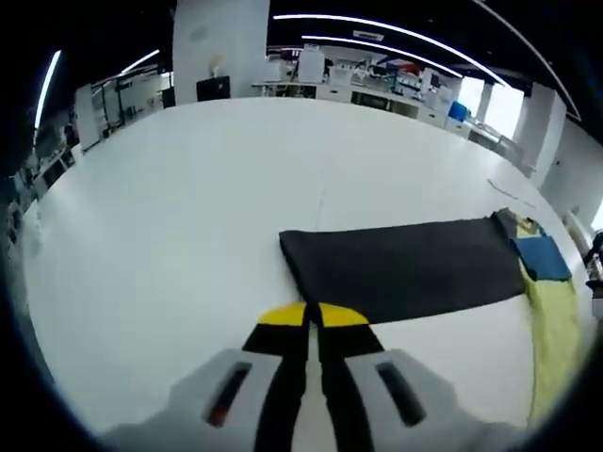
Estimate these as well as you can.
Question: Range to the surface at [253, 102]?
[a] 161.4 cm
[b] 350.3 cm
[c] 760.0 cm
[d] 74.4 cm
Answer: [d]

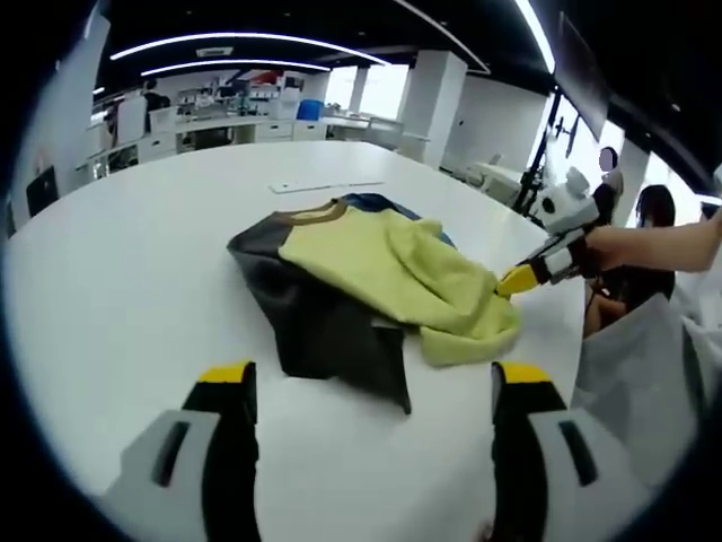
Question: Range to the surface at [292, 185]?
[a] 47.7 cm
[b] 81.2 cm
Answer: [a]

